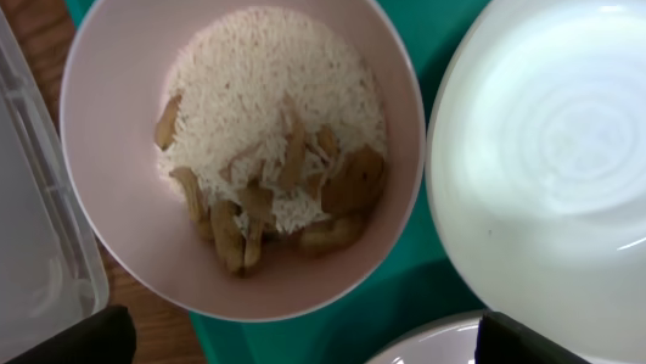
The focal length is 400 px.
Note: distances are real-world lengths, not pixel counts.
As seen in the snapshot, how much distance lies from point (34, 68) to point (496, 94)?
0.677 feet

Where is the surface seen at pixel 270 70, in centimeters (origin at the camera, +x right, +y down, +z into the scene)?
(-2.0, -4.2, 14.7)

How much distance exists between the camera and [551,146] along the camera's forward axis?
146mm

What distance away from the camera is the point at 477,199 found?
151 millimetres

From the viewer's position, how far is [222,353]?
7.12 inches

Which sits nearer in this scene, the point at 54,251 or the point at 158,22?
the point at 158,22

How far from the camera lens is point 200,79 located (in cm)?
15.3

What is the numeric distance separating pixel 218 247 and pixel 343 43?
9.0cm

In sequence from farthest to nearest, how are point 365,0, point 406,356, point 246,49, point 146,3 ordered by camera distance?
point 406,356, point 246,49, point 146,3, point 365,0

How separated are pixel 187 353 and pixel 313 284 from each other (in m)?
0.107

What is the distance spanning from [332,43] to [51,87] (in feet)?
0.460

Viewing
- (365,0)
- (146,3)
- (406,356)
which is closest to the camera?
(365,0)

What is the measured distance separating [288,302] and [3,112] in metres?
0.171

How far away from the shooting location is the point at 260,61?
14.8 centimetres

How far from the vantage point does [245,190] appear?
145 millimetres

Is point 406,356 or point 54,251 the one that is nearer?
point 406,356

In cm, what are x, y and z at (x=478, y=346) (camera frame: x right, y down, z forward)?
(3.8, 4.0, 9.7)

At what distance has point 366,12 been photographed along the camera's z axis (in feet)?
0.365

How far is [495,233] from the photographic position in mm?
150

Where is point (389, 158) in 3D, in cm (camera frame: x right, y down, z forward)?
(2.3, -0.8, 14.0)

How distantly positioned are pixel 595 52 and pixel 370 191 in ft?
0.295

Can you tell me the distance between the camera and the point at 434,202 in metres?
0.113
